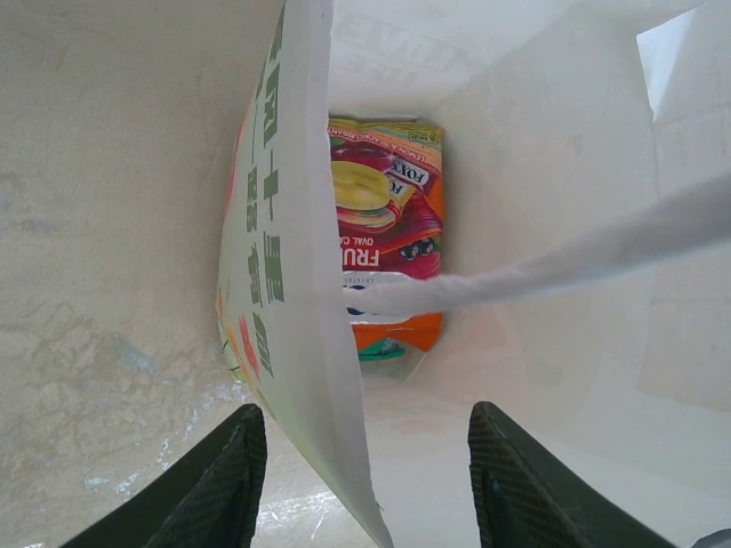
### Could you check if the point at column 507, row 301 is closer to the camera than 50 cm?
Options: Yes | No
Yes

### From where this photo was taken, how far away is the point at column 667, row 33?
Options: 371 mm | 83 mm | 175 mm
175 mm

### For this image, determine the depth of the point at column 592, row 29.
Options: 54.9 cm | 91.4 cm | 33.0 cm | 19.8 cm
19.8 cm

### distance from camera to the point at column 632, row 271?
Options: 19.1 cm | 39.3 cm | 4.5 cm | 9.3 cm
19.1 cm

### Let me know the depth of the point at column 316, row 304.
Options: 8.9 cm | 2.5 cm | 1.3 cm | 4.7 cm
8.9 cm

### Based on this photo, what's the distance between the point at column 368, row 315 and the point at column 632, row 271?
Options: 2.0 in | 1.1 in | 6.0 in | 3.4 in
6.0 in

